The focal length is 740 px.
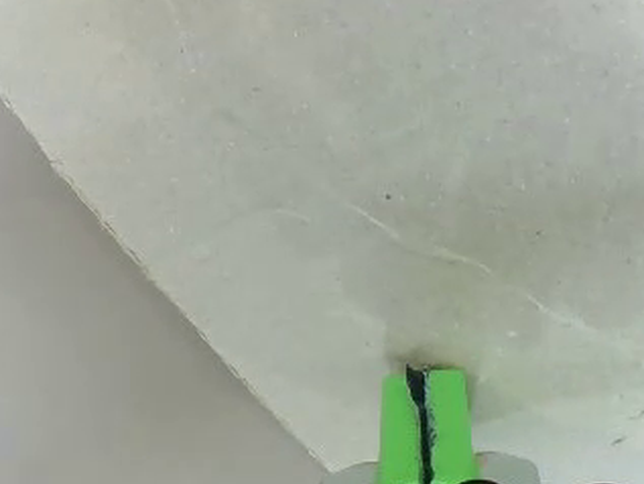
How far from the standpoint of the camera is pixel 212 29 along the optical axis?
0.12m

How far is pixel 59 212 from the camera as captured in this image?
0.21 m

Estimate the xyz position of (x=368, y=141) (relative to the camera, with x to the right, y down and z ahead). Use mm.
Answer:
(8, -17, 121)

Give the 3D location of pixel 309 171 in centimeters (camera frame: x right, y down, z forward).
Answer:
(-0.2, -1.2, 13.0)

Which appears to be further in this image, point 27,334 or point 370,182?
point 27,334

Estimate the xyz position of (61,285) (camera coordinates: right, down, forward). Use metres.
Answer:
(-0.082, 0.014, 0.224)

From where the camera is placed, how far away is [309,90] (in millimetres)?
120

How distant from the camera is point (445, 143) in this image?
11.6 centimetres

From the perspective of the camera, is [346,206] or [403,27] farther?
[346,206]

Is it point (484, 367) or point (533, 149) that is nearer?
point (533, 149)

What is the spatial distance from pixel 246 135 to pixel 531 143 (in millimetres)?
50

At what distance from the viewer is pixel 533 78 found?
0.10 metres

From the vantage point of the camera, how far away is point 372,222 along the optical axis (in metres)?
0.13

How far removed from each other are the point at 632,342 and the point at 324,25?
3.09 inches

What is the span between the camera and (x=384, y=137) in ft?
0.39

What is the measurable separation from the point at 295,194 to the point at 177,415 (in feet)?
0.46

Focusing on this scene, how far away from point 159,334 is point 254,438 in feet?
0.17

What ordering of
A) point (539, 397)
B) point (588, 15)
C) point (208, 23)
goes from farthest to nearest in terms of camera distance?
point (539, 397), point (208, 23), point (588, 15)

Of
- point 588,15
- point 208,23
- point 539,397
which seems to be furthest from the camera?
point 539,397

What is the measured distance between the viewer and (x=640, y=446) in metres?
0.14

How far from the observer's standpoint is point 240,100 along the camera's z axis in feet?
0.41

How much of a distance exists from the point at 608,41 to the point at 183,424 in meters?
0.20
